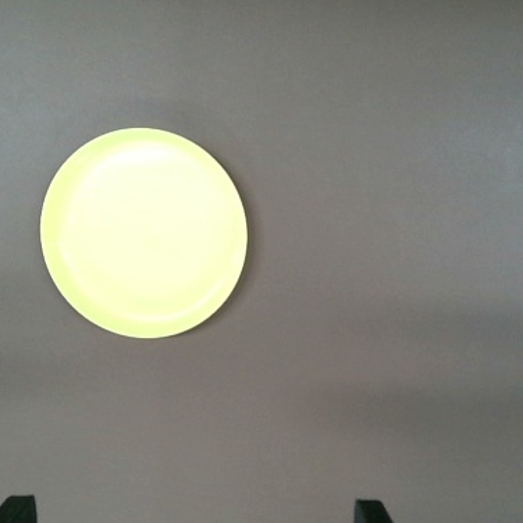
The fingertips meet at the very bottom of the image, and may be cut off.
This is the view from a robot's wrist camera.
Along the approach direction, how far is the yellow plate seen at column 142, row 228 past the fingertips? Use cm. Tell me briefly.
33.9 cm or so.

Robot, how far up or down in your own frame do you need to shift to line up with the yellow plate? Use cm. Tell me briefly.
10.0 cm up in the tool frame.

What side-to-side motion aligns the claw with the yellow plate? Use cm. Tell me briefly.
Looks like 7.2 cm left.

